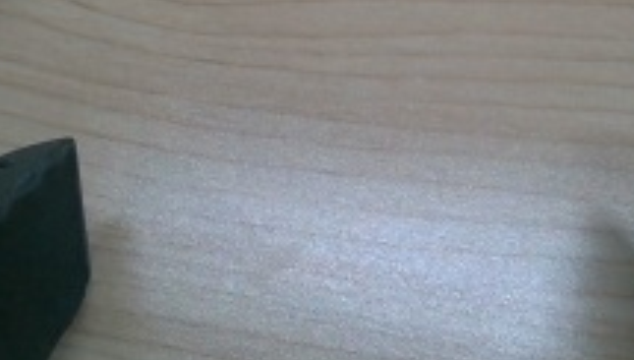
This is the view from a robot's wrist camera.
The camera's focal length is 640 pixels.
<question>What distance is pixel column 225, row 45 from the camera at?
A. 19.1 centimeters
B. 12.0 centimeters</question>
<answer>B</answer>
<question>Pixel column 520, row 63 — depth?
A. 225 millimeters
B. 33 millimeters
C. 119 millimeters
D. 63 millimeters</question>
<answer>C</answer>
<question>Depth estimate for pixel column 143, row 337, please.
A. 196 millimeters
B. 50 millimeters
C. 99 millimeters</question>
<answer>C</answer>
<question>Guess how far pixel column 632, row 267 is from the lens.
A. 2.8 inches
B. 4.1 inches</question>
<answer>B</answer>
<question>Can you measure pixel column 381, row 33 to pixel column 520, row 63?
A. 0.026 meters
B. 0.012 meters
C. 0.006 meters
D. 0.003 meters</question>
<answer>A</answer>
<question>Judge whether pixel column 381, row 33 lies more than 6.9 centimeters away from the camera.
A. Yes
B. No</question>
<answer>A</answer>
